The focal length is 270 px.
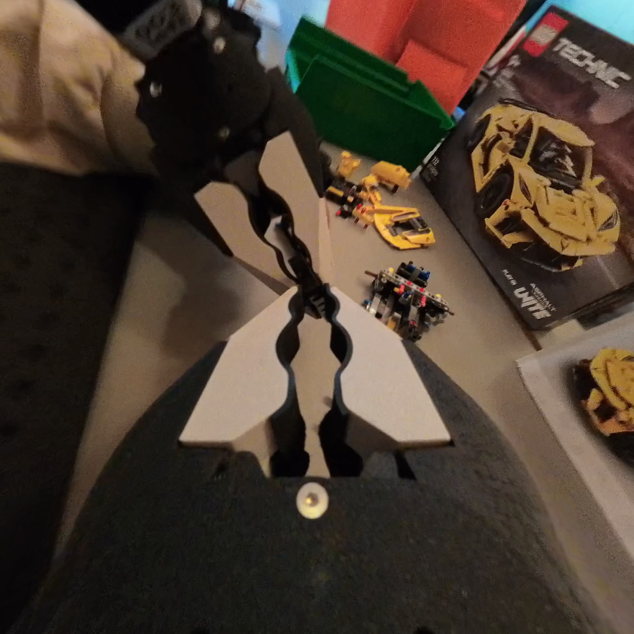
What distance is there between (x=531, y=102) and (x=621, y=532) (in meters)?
0.538

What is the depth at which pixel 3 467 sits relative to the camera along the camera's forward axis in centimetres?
12.7

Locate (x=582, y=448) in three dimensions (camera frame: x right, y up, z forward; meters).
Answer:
(0.280, -0.138, 0.280)

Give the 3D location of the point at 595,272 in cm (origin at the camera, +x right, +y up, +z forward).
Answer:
(35.1, 5.6, 33.5)

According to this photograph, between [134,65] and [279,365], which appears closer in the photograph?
[279,365]

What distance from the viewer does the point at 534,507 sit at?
2.04 inches

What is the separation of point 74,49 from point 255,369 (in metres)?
0.283

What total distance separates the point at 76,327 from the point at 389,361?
0.196m

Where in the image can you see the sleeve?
(58, 92)

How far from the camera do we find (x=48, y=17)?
18.7 centimetres

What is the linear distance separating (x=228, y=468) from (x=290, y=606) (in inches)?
1.15

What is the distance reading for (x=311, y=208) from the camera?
154 millimetres

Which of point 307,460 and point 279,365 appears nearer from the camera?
point 279,365

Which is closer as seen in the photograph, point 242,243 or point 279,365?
point 279,365

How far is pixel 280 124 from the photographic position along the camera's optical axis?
14.8cm

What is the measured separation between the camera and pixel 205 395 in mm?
75

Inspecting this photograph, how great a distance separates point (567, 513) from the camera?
9.77 inches

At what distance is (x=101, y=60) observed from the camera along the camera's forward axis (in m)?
0.197
